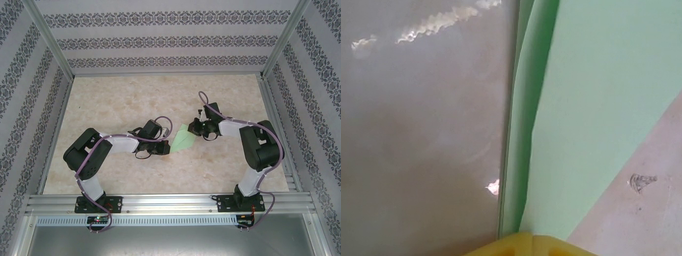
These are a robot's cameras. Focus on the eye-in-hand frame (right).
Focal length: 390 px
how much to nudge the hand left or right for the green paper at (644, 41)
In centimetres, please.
Right: 3.1 centimetres.

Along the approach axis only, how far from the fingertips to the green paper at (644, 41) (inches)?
1.5 inches.

